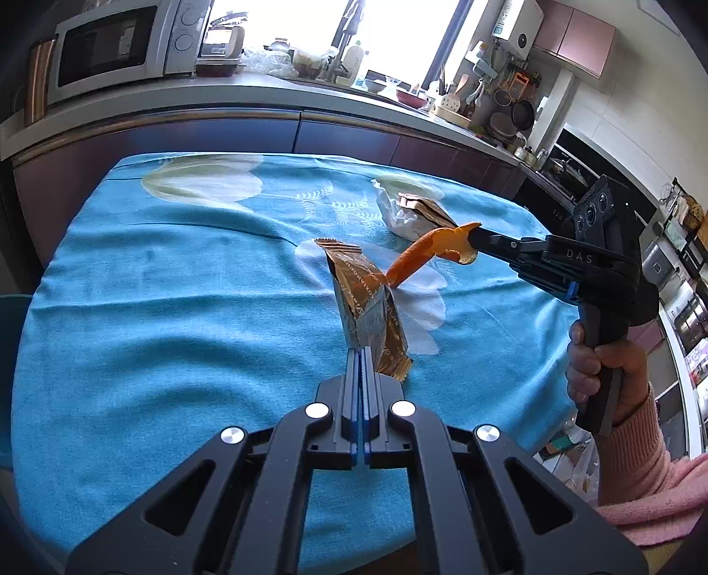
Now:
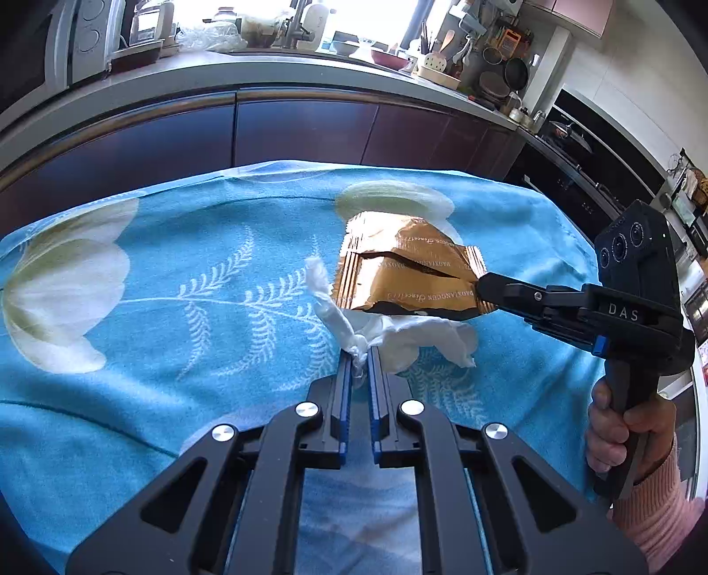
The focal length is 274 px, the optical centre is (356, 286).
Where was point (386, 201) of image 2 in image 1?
[402, 184]
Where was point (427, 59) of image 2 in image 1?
[443, 100]
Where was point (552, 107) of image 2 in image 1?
[554, 146]
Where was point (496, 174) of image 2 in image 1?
hidden
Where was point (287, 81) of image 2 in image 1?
[337, 110]
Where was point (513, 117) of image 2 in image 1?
[518, 155]
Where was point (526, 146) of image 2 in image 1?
[526, 180]
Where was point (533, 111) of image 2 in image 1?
[537, 150]
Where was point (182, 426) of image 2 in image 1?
[300, 236]
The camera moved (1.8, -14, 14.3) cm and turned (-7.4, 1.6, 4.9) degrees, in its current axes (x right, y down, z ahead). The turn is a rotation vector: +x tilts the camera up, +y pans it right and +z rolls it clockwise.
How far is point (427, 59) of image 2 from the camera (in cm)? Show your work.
Same point in image 1: (443, 100)
Lens distortion: too large to triangulate
Depth ≈ 102.0 cm
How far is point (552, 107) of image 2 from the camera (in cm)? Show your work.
Same point in image 1: (554, 146)
Lens distortion: too large to triangulate
Depth ≈ 114.9 cm
